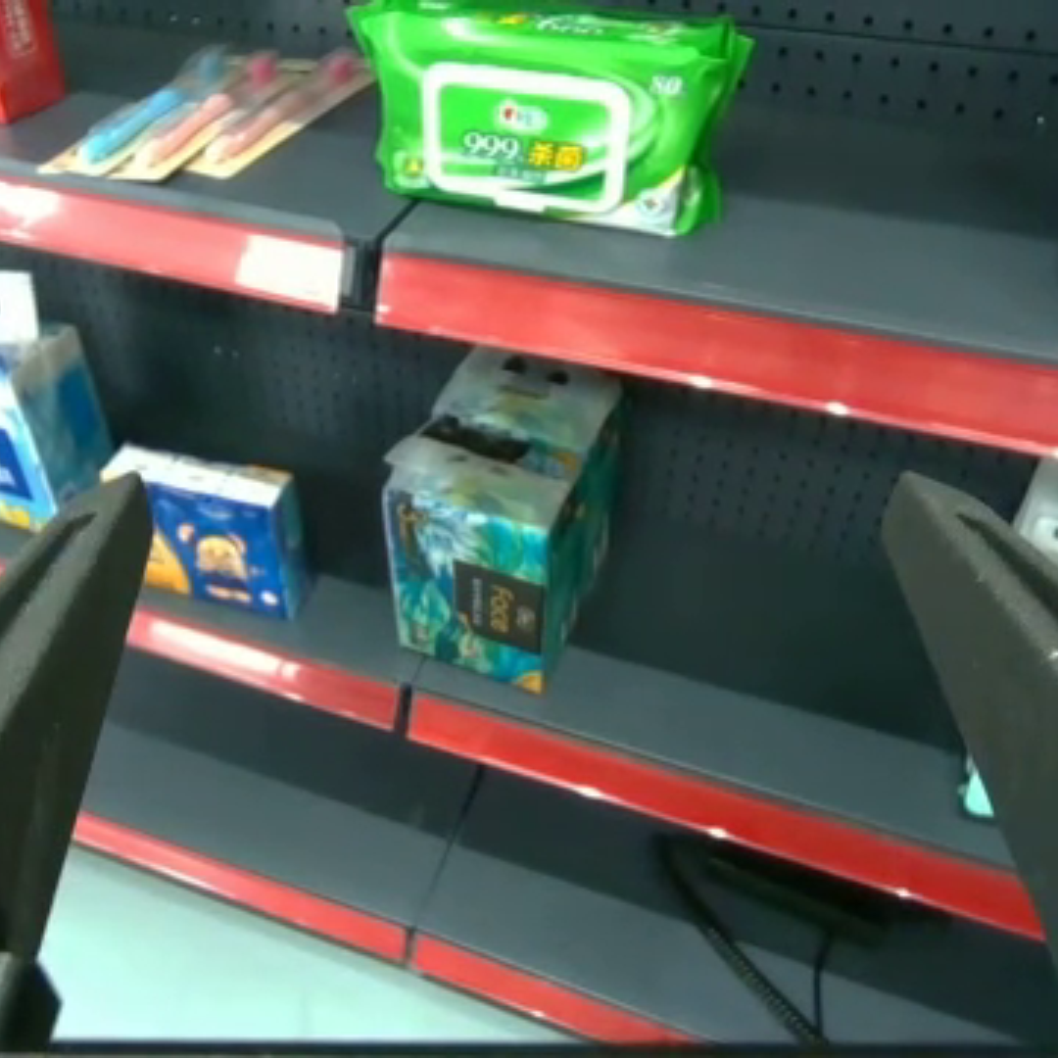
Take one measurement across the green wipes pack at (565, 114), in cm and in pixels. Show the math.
Actual span ≈ 17.6 cm
Endpoints: (384, 98), (709, 127)
Span in pixels = √((709 − 384)² + (127 − 98)²) = 326 px
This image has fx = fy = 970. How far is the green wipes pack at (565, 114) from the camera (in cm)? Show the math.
Depth = focal length × actual span / span in pixels = 970 × 17.6 / 326 = 52.4 cm
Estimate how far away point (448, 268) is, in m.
0.520
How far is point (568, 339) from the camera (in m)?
0.512
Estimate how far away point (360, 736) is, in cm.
115.4
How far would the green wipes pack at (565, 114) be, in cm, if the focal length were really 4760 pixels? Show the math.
Depth = focal length × actual span / span in pixels = 4760 × 17.6 / 326 = 257.0 cm
